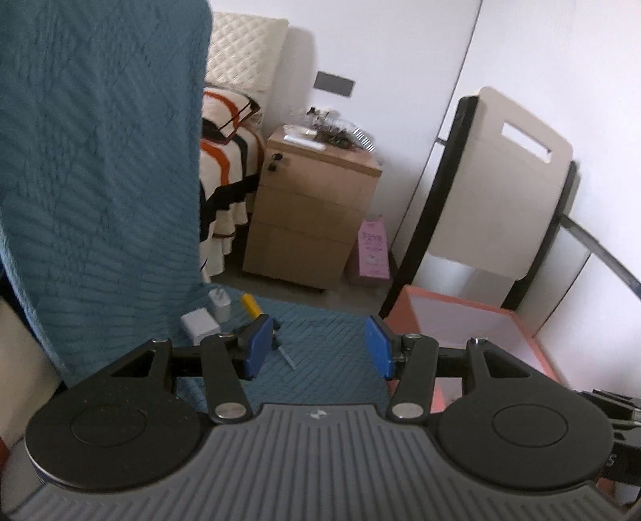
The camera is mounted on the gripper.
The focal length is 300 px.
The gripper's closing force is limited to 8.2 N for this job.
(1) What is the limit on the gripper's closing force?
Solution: The closing force is limited to 8.2 N.
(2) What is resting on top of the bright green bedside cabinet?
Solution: The bedside cabinet is light brown rather than green, and it has some clear plastic and small items on top.
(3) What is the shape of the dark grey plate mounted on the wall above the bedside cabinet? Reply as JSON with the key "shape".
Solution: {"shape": "rectangular"}
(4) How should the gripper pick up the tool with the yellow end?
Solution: Grip it by its yellow end and lift it gently so it doesn't knock the small white items beside it.
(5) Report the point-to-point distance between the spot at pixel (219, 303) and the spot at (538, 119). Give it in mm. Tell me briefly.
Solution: roughly 701 mm
